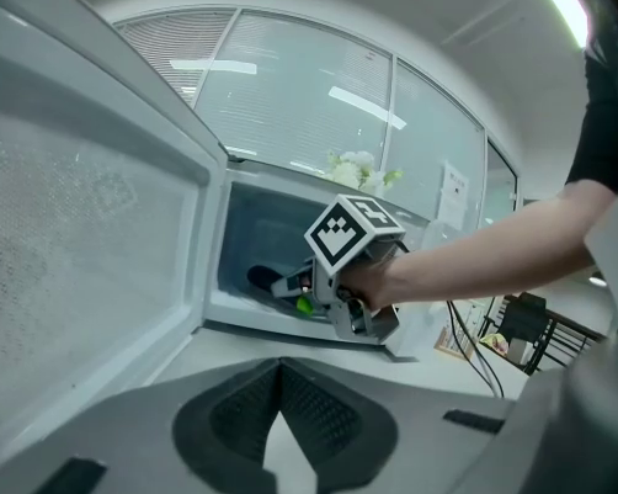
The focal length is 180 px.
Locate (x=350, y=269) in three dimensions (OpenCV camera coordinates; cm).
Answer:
(4.7, 2.5, 21.2)

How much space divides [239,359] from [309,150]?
3.223ft

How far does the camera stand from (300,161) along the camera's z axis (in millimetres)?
930

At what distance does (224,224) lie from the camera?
0.240 m

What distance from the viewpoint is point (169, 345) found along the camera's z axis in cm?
14.2

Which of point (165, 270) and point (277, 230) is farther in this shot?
point (277, 230)

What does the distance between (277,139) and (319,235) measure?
87.6 centimetres

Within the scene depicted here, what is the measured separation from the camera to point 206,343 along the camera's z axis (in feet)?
0.688

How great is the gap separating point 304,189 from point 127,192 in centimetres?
20.5

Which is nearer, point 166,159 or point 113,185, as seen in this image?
point 113,185

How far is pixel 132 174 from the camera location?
83mm

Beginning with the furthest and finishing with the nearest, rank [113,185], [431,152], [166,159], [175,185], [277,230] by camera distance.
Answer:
[431,152] → [277,230] → [175,185] → [166,159] → [113,185]

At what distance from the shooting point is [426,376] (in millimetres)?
263

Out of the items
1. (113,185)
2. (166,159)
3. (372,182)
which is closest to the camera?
(113,185)

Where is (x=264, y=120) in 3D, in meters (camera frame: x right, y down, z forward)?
(-0.209, -0.662, 0.858)

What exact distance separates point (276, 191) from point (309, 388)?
0.229 m

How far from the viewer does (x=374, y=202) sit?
23.6cm

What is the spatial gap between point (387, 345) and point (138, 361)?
368mm

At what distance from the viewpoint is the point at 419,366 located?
293mm

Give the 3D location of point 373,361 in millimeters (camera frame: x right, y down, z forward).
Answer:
(117, 193, 282)

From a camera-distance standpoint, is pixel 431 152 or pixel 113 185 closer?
pixel 113 185

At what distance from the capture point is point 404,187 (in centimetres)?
110.8

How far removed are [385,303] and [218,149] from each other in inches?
9.80
